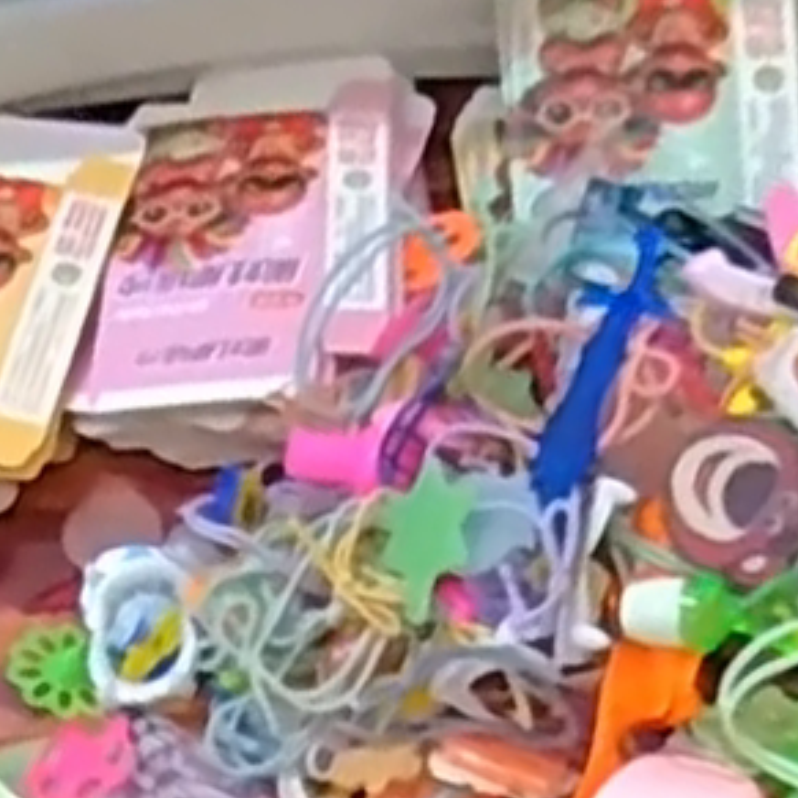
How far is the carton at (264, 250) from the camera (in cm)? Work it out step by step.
Opposite edges: (71, 409), (431, 104)
True size ≈ 14.2 cm
Size in the image = sqrt((431 - 71)^2 + (409 - 104)^2) = 472 px
Focal length ≈ 1740 px
Depth = focal length * true size / size in the image = 1740 * 14.2 / 472 = 52.3 cm
